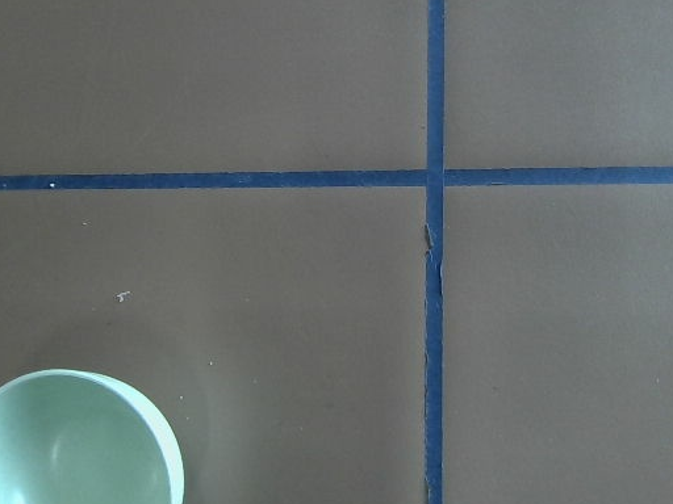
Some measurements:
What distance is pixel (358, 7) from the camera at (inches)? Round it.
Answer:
15 in
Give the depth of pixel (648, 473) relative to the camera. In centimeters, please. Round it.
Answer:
34 cm
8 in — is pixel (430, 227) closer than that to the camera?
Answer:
no
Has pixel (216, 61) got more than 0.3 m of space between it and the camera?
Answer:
yes
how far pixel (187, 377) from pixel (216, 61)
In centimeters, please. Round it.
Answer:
20 cm
